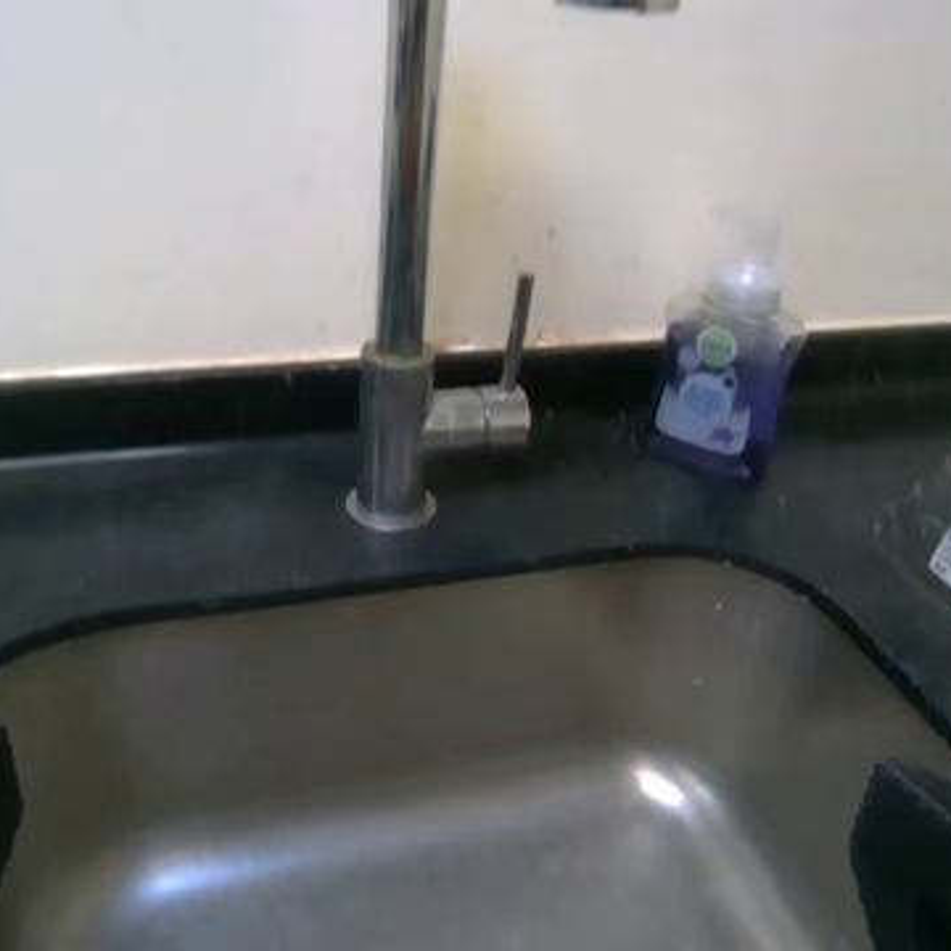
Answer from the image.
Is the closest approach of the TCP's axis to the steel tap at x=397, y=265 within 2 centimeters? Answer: No
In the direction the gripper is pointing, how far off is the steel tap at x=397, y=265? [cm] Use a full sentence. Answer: Only counting the approach direction, the steel tap at x=397, y=265 is forward of the fingertip plane by 33.9 centimeters.
